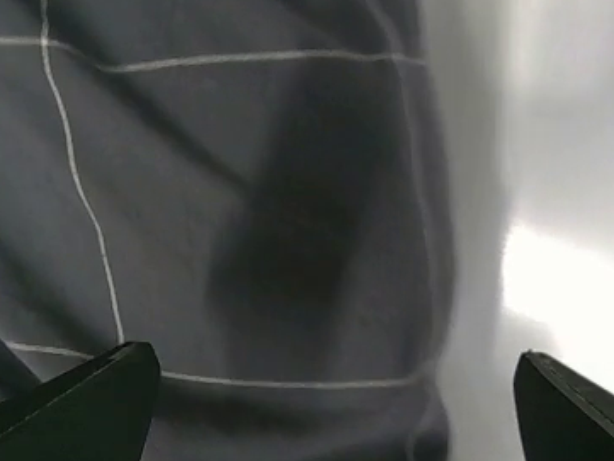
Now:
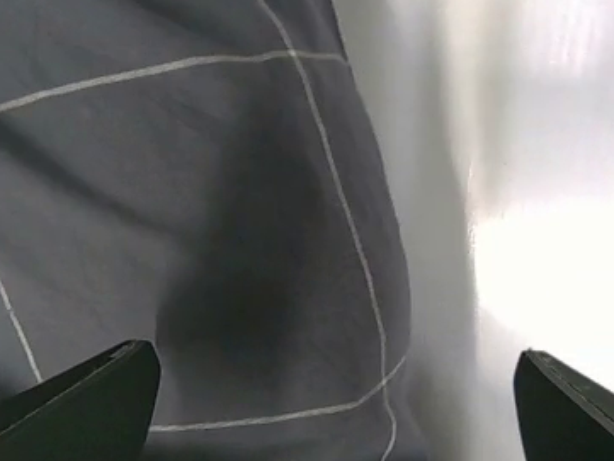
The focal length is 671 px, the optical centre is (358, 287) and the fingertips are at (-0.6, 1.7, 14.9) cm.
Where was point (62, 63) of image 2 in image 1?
[194, 36]
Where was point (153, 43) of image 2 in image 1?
[279, 30]
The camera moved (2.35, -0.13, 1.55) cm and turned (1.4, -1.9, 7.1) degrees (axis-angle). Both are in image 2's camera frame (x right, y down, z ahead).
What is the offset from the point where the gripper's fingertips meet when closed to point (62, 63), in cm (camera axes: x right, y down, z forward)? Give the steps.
In image 1: (194, 36)
Lens distortion: small
Without the rotation = (194, 36) rotated by (-1.4, 1.9, -7.1) degrees = (190, 77)
Disparity in x = 190 - 62 = 128 px
Pixels from centre = 190 - 358 = -168 px
Depth = (focal length * move right - pixels from centre * move ahead) / disparity = (671 * 2.35 - (-168) * 1.55) / 128 = (1576.85 - (-260.4)) / 128 = 1837.25 / 128 = 14.4 cm
Right of the camera = (x - centre x) * depth / focal length = (62 - 358) * 14.4 / 671 = -6.4 cm
Down from the camera = (y - centre y) * depth / focal length = (63 - 287) * 14.4 / 671 = -4.8 cm
From the fingertips = (right, down, depth) - fingertips = (-6.4, -4.8, 14.4) - (-0.6, 1.7, 14.9) = (-5.8, -6.5, -0.5) cm
Between the fingers? no
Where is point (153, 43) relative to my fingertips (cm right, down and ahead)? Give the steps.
In image 1: (279, 30)
Lens distortion: small
Without the rotation = (279, 30) rotated by (-1.4, 1.9, -7.1) degrees = (272, 60)
Disparity in x = 272 - 153 = 119 px
Pixels from centre = 272 - 358 = -86 px
Depth = (focal length * move right - pixels from centre * move ahead) / disparity = (671 * 2.35 - (-86) * 1.55) / 119 = (1576.85 - (-133.3)) / 119 = 1710.15 / 119 = 14.4 cm
Right of the camera = (x - centre x) * depth / focal length = (153 - 358) * 14.4 / 671 = -4.4 cm
Down from the camera = (y - centre y) * depth / focal length = (43 - 287) * 14.4 / 671 = -5.2 cm
From the fingertips = (right, down, depth) - fingertips = (-4.4, -5.2, 14.4) - (-0.6, 1.7, 14.9) = (-3.8, -6.9, -0.5) cm
Between the fingers? no
